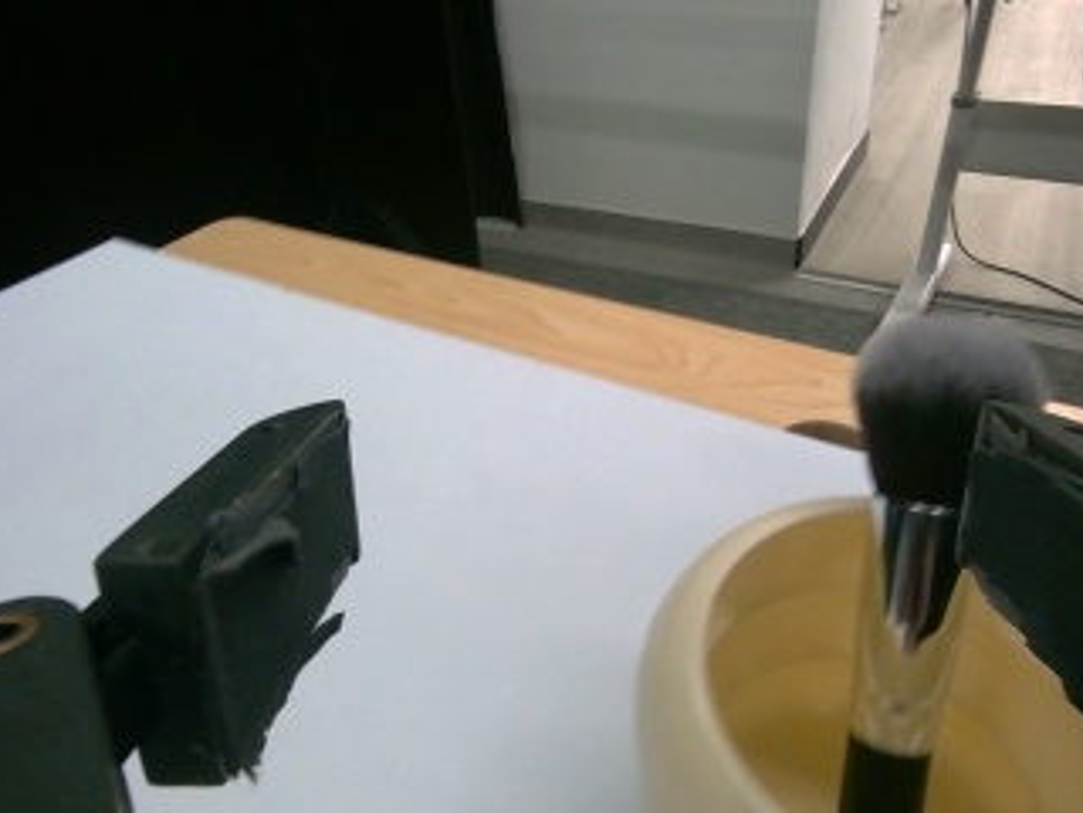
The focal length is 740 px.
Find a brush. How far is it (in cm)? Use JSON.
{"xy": [939, 364], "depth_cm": 14.2}
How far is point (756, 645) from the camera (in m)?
0.197
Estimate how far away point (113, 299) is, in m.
0.489
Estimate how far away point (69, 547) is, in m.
0.316
